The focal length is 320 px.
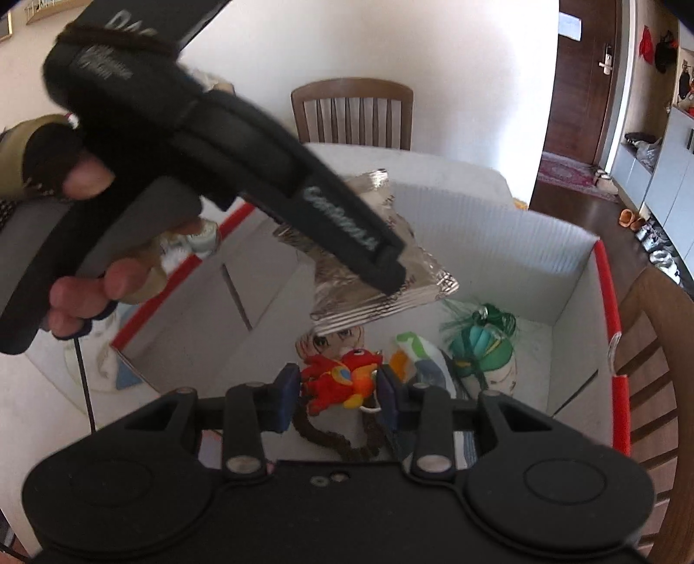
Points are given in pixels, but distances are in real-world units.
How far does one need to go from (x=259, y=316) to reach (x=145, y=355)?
0.13 m

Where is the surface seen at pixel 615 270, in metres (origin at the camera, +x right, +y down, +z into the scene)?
(1.531, -0.150, 1.306)

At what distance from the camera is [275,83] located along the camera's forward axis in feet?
3.58

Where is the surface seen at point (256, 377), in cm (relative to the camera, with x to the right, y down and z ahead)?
(-6.9, 6.6, 25.4)

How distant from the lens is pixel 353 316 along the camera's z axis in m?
0.17

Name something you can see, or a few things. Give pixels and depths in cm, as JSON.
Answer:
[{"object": "red box", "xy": [607, 282], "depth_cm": 15.8}, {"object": "wooden chair", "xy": [351, 113], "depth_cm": 107.1}, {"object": "red toy keychain", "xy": [341, 382], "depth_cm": 13.0}, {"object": "green tasselled ornament", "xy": [482, 347], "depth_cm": 18.3}]

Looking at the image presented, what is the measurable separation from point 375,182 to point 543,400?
213mm

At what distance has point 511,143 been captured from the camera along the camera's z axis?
1.00 m

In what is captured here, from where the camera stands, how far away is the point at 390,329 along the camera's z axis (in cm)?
27.8

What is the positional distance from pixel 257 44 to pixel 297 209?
135.6 cm

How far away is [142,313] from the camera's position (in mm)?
170

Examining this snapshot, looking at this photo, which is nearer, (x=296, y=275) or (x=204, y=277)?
(x=204, y=277)

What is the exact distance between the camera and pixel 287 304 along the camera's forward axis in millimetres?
306

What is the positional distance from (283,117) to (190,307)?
1.27 m

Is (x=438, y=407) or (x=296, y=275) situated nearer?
(x=438, y=407)

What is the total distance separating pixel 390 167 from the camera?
488mm

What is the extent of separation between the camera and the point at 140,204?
0.09m

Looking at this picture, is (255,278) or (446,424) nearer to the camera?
(446,424)
